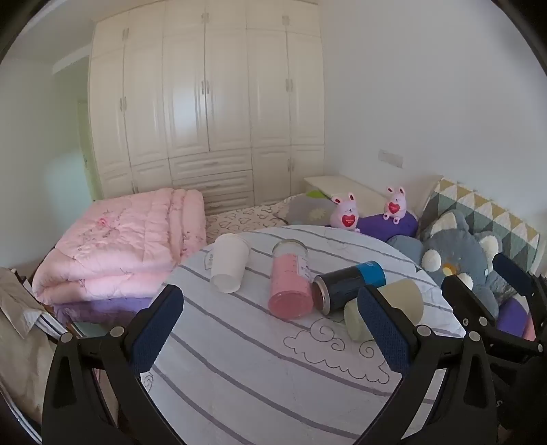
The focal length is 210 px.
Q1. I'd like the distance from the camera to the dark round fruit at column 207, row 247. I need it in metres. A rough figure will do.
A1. This photo doesn't show any dark round fruit.

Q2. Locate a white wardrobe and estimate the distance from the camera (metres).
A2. column 204, row 102, 1.6 metres

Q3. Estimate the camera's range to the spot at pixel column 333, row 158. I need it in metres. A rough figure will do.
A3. 2.0 metres

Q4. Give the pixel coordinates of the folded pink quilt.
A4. column 119, row 253

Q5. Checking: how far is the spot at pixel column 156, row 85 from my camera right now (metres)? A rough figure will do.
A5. 1.4 metres

